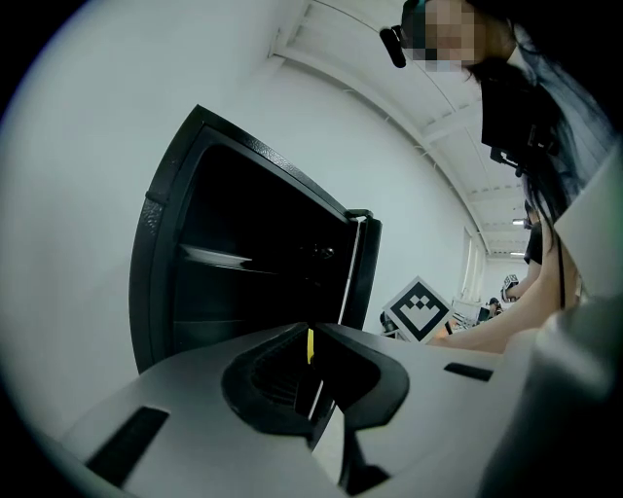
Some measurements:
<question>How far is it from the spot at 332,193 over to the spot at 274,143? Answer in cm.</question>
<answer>Looks like 54.2 cm.</answer>
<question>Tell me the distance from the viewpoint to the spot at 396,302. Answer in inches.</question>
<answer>It's 6.2 in away.</answer>
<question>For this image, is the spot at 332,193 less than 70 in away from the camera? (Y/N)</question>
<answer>Y</answer>
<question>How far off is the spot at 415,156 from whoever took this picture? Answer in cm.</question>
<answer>The depth is 151.2 cm.</answer>
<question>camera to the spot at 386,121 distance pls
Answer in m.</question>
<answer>The depth is 1.325 m.</answer>
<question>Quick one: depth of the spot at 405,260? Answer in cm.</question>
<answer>Its depth is about 139.2 cm.</answer>
